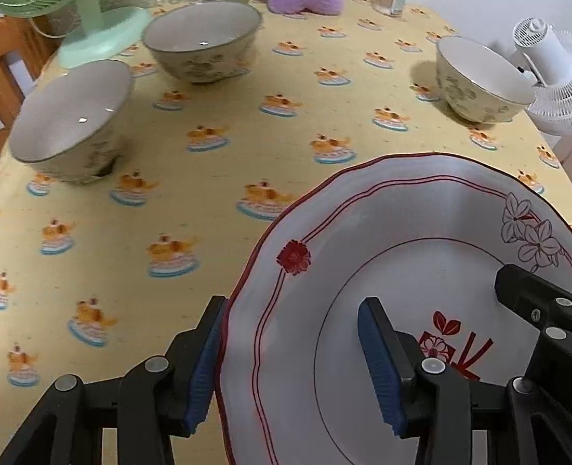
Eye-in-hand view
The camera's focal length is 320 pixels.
For point <85, 260> and point <353, 337>, which is farther from the camera? Tell me briefly. Answer: Of point <85, 260> and point <353, 337>, the one with the larger depth is point <85, 260>.
For point <387, 300> and point <138, 311>, which is farther from the camera? Tell me briefly. Answer: Of point <387, 300> and point <138, 311>, the one with the larger depth is point <138, 311>.
For point <141, 170> and point <398, 105>, which is farther from the camera? Tell me briefly. Answer: Of point <141, 170> and point <398, 105>, the one with the larger depth is point <398, 105>.
